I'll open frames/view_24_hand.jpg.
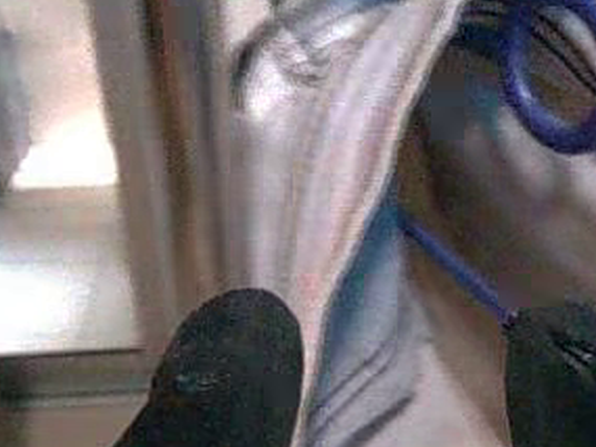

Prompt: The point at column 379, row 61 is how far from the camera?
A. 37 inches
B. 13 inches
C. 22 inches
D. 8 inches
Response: D

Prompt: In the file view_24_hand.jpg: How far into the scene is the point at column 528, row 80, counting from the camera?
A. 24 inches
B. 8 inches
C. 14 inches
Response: B

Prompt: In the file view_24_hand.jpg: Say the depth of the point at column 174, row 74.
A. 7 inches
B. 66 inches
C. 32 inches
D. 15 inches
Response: A

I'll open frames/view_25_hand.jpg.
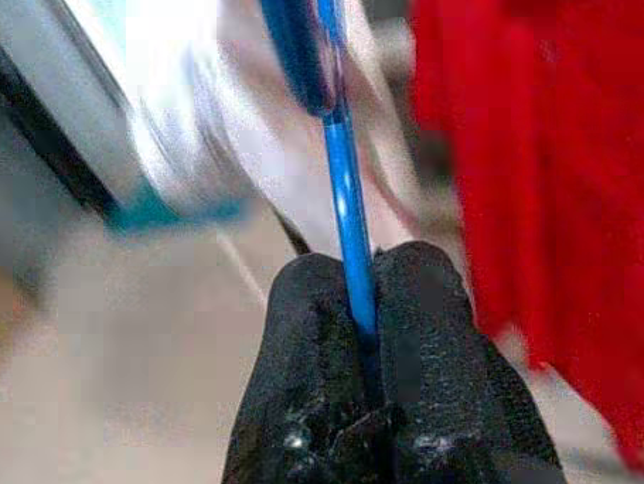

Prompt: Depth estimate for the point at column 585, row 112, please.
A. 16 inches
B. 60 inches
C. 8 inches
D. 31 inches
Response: A

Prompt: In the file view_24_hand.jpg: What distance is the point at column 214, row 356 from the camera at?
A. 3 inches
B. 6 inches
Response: A

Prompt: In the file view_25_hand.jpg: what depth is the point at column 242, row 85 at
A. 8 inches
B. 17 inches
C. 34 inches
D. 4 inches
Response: B

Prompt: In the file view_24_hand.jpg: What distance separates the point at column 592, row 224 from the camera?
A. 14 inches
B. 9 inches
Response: B

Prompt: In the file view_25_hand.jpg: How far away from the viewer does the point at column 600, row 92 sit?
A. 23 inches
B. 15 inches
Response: B

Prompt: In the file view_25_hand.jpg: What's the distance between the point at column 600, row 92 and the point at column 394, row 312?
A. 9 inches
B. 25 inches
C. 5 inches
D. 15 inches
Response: D

